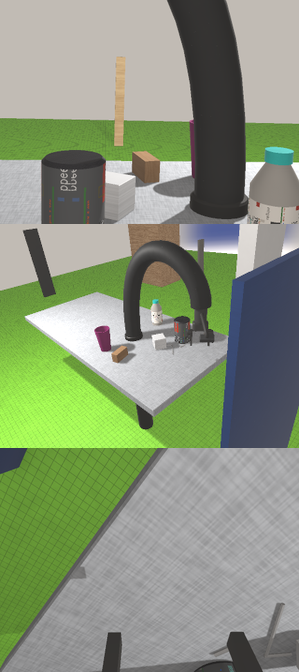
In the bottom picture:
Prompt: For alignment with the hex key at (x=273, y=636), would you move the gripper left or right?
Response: Right!

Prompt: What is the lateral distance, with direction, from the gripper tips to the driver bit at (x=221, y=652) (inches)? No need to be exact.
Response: 3 inches to the right or so.

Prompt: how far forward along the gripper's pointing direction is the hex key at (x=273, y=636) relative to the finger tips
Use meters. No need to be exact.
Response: Estimated 0.07 meters.

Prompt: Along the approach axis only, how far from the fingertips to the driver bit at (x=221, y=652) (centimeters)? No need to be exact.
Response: Something like 7 centimeters.

